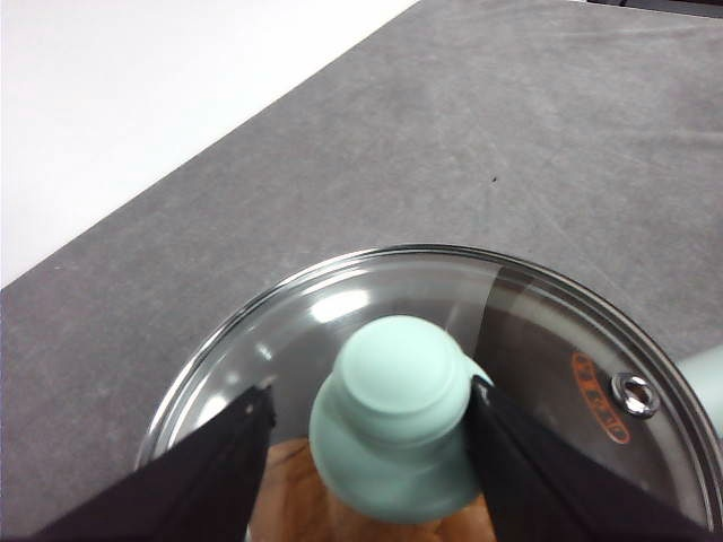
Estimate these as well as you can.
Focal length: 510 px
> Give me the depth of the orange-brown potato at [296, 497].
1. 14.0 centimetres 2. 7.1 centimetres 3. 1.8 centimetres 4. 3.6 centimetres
1
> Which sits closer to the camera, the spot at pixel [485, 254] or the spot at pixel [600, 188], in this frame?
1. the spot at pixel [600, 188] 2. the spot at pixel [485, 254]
2
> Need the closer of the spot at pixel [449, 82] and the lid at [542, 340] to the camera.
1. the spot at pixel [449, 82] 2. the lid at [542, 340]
2
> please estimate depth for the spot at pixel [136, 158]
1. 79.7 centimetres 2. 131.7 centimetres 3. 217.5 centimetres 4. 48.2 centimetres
4
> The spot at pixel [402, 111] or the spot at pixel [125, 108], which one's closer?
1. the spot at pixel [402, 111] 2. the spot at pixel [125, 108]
2
